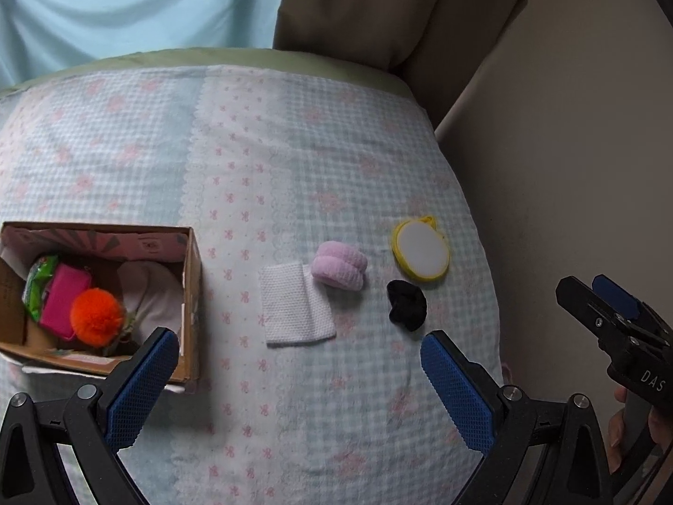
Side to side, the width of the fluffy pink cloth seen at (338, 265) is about 0.070 m.
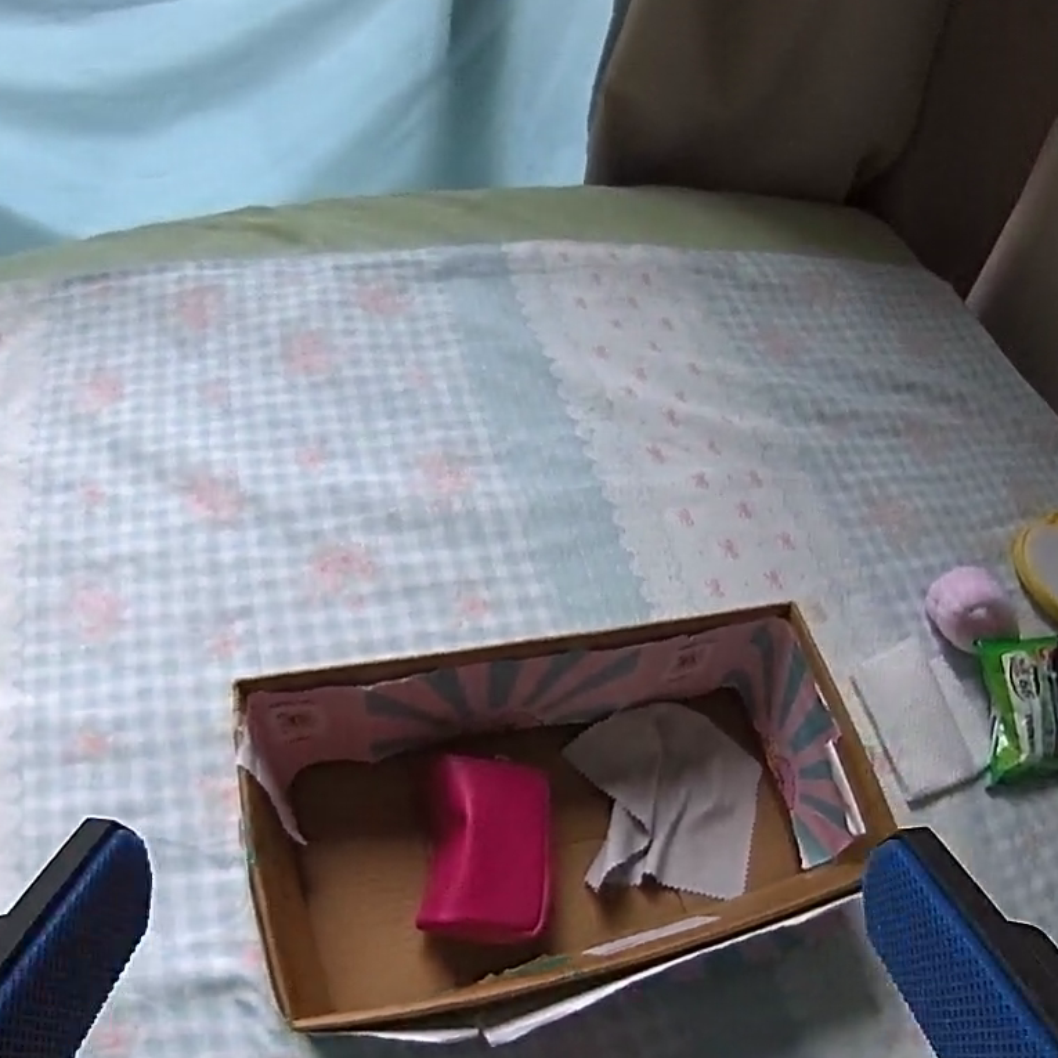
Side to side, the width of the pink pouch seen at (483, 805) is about 0.061 m.
